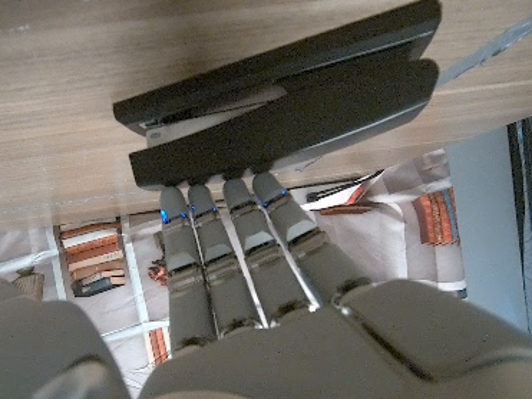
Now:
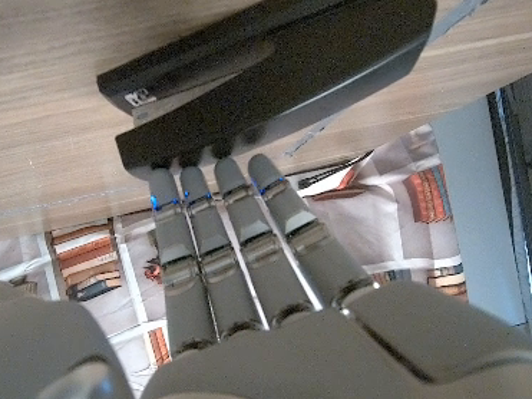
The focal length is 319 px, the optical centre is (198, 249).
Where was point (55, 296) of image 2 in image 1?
[60, 289]
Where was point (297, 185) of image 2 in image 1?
[304, 199]
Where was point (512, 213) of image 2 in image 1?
[524, 237]
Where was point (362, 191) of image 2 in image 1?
[369, 208]
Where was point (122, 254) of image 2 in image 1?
[128, 253]
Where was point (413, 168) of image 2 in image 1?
[423, 190]
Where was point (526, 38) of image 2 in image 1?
out of view
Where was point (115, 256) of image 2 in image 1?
[121, 254]
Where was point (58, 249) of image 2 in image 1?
[65, 243]
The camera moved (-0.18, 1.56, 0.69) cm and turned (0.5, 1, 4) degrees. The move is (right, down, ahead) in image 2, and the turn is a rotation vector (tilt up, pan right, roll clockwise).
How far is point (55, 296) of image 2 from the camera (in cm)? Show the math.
Match in image 1: (60, 289)
Lens distortion: small
With the camera's turn undone = (60, 289) rotated by (-0.5, -1, -4) degrees = (56, 302)
Shift in y = 302 − 296 = 6 px, too small to triangulate
Depth by eye ≈ 70.9 cm
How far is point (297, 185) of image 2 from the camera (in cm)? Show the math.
Match in image 1: (304, 199)
Lens distortion: small, but non-square pixels can throw off triangulation
Depth by eye ≈ 67.1 cm
